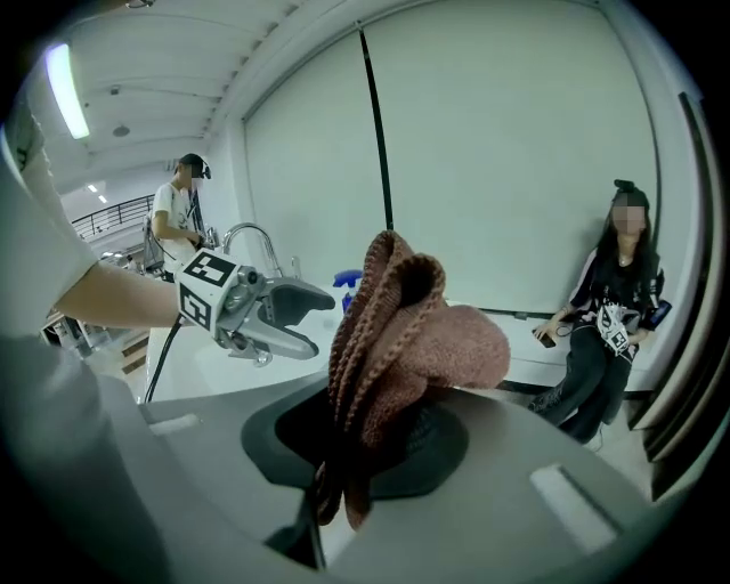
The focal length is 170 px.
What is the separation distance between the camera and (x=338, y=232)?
4.093 feet

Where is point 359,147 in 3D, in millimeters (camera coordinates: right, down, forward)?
(-32, -876, 908)

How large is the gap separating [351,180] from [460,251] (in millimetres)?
807

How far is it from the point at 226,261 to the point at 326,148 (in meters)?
1.268

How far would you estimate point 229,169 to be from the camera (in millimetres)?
1507

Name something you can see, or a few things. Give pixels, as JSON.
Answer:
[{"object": "cloth", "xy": [394, 355]}]

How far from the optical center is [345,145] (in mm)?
948

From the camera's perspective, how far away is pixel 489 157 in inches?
23.54

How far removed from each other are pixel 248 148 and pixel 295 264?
2.256m

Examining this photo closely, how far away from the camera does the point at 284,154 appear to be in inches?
48.87

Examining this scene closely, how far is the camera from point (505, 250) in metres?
0.729

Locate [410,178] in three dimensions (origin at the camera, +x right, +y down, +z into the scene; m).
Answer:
(0.249, -0.599, 0.842)

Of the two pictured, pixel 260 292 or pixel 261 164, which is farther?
pixel 261 164

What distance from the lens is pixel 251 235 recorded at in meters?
1.900

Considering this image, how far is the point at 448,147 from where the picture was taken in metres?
0.674

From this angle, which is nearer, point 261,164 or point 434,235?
point 434,235

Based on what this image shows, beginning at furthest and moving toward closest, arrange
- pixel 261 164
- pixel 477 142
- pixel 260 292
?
1. pixel 261 164
2. pixel 477 142
3. pixel 260 292

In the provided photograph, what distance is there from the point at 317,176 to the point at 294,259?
1.048 meters
